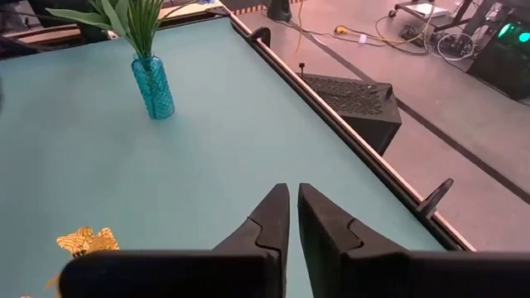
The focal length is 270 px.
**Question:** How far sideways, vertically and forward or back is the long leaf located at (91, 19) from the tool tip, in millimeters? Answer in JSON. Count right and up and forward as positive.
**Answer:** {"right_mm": -242, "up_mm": 93, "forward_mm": 285}

